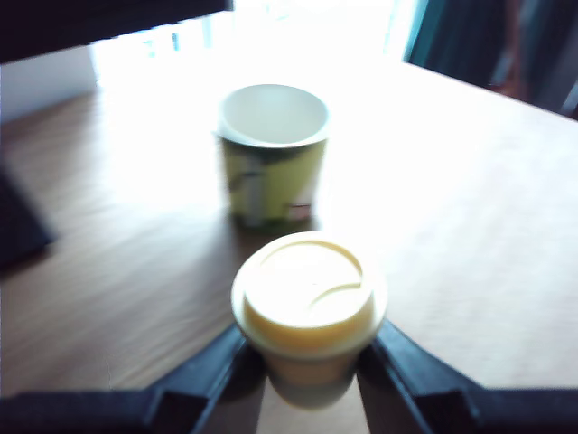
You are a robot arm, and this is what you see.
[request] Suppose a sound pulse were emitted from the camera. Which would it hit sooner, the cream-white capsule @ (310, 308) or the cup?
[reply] the cream-white capsule
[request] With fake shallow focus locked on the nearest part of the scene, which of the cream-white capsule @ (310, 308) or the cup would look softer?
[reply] the cup
